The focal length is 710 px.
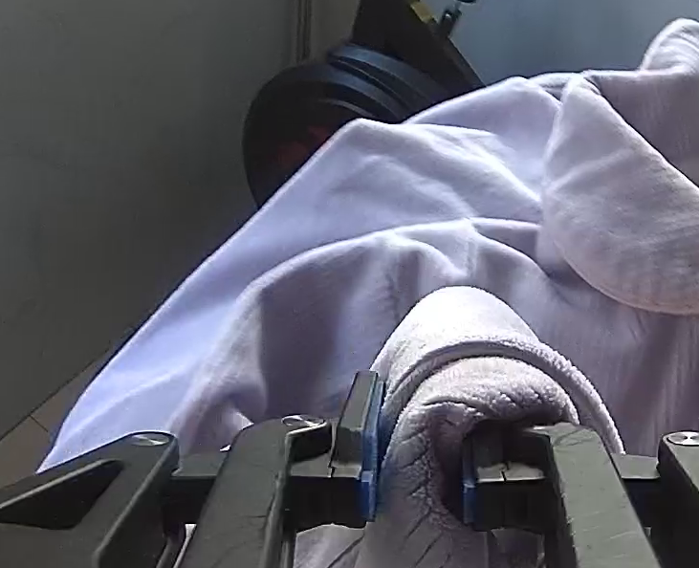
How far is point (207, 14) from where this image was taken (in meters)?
1.032

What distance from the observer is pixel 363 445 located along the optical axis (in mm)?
105

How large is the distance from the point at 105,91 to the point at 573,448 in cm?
99.4

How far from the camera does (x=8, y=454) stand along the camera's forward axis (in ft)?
3.457

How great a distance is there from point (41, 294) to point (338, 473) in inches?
40.64

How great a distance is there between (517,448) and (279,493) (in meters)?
0.038

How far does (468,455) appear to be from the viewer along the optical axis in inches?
4.12

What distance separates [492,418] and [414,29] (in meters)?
0.789

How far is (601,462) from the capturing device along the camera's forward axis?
8.8 centimetres

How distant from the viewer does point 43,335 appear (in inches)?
41.43

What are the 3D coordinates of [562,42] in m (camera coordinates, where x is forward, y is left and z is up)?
(0.959, -0.305, 0.347)

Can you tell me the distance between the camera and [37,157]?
92.2 cm

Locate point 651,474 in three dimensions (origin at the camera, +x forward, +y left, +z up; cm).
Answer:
(8.9, -4.0, -2.7)

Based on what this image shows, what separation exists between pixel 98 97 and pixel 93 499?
97.2cm

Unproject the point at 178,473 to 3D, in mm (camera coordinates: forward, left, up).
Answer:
(94, 24, -26)

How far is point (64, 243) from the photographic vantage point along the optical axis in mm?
1017

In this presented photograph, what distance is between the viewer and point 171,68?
102.8 centimetres
